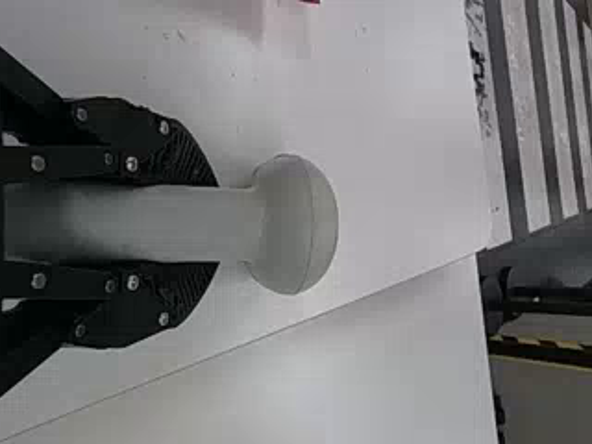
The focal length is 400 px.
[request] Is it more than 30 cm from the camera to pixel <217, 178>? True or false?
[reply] False
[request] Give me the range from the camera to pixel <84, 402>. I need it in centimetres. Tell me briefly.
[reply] Looking through the camera, pixel <84, 402> is about 19.2 cm away.
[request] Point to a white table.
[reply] <385, 111>
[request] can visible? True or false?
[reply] False
